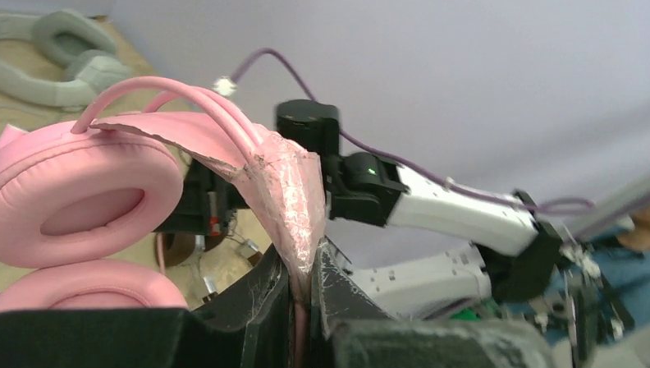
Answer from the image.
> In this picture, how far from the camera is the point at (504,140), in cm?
67.3
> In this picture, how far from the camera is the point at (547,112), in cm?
63.7
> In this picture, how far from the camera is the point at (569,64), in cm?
60.5
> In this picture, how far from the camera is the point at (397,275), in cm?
51.7
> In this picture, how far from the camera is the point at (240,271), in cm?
61.0
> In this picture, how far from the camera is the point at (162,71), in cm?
83.7
